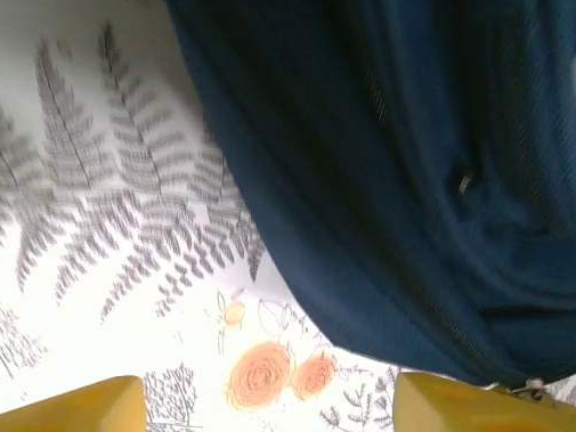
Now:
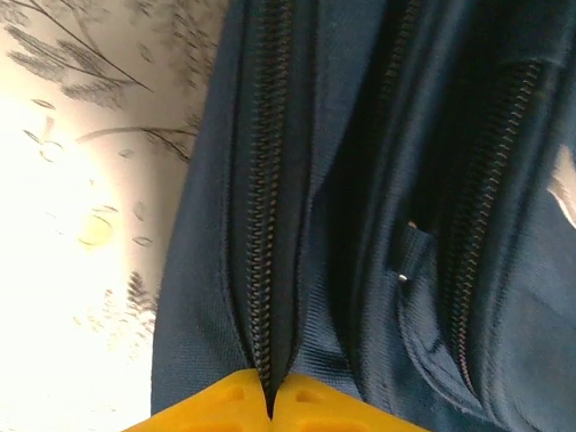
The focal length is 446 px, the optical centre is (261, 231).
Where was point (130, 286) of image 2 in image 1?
out of view
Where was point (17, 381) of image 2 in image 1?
out of view
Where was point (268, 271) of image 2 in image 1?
moved
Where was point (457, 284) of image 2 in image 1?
moved
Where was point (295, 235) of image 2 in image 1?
moved
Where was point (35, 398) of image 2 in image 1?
out of view
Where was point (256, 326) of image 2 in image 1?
moved
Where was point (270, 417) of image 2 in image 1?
on the gripper
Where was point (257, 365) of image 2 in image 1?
on the gripper
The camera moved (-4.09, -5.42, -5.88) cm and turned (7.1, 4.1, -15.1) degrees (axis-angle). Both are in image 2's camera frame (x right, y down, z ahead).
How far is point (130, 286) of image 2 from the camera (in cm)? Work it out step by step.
In image 1: out of view, so can't triangulate
Estimated depth ≈ 17.3 cm
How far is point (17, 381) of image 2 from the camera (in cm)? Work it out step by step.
In image 1: out of view, so can't triangulate
Estimated depth ≈ 16.0 cm
